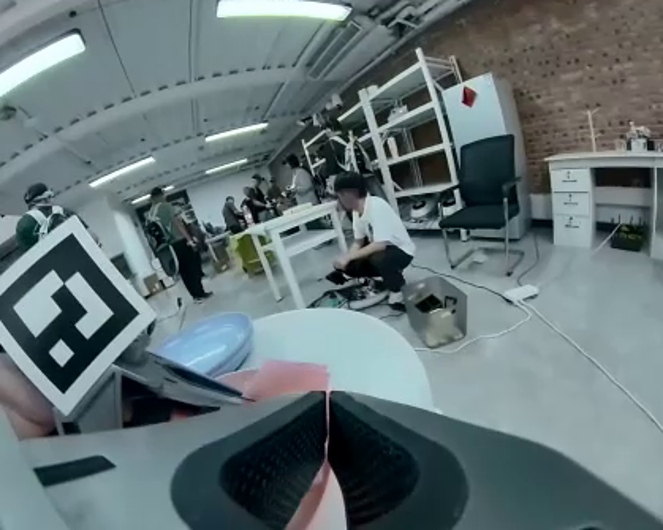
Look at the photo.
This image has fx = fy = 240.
Query: Does the point at (499,347) appear deeper in the image than the point at (469,257)? Write 1 for yes and 0 for no.
Result: 0
Query: Does the point at (261,253) appear deeper in the image than the point at (197,276)? Write 1 for yes and 0 for no.
Result: 0
Query: Does the point at (339,367) appear deeper in the image than the point at (146,157)? Write 1 for yes and 0 for no.
Result: 0
Query: how far apart the point at (261,253) and the point at (499,347)
Result: 1.99 m.
Query: Roughly how far is the point at (146,157) from the point at (197,276) in the actual scene?
Result: 2.31 m.
Query: distance from camera to the point at (396,127)?
Result: 2.67 m.
